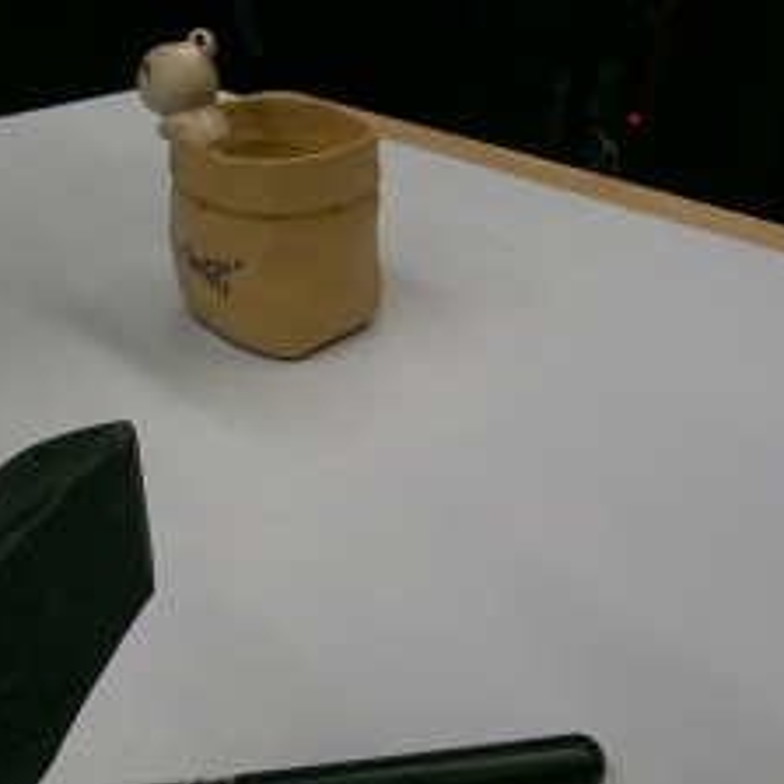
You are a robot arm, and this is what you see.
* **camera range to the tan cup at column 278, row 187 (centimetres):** 24.8
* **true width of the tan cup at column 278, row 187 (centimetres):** 7.4
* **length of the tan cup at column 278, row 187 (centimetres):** 10.4
